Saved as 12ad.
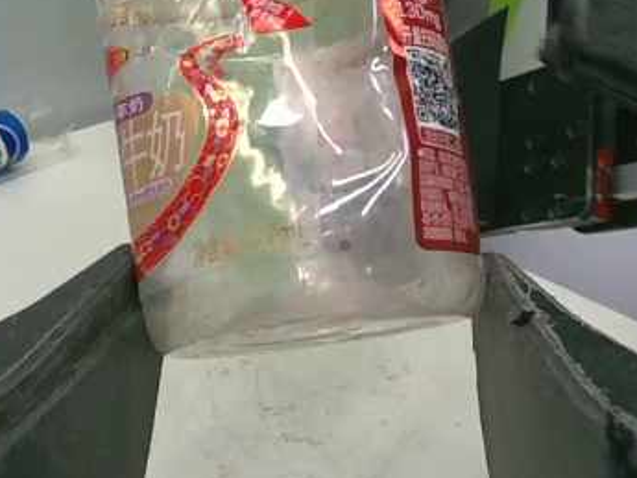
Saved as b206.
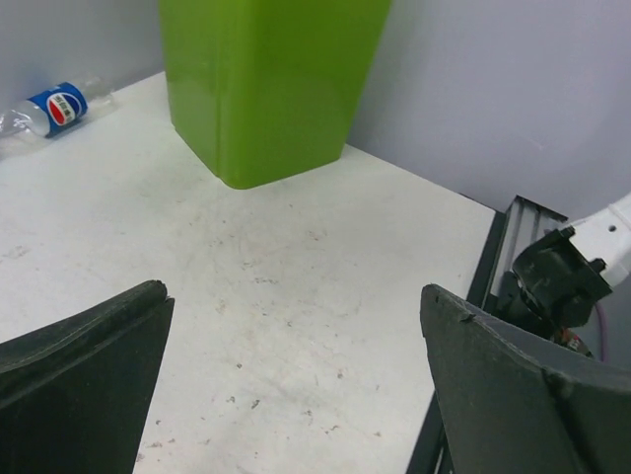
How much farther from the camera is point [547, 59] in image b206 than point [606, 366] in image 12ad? 53.6cm
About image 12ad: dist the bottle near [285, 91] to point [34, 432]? 5.7cm
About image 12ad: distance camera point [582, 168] 21.4cm
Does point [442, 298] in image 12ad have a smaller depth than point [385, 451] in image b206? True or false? True
